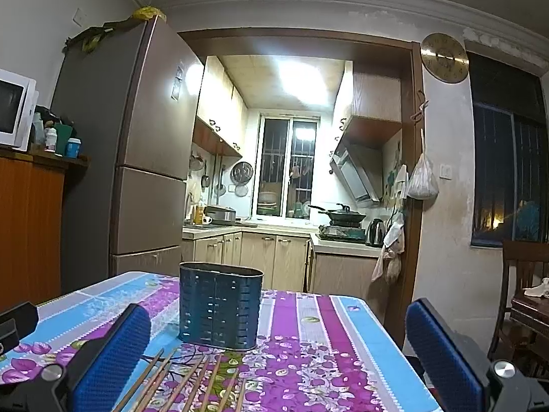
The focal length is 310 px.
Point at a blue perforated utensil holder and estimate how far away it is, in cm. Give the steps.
Position in the image: (219, 299)
Endpoints: (179, 302), (259, 310)
Span in pixels = sqrt((259 - 179)**2 + (310 - 302)**2) = 80 px
True span ~ 14.1 cm
Depth = focal length * true span / span in pixels = 310 * 14.1 / 80 = 54.6 cm
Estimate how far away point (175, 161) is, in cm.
146.0
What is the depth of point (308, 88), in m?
3.118
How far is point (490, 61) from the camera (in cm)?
165.0
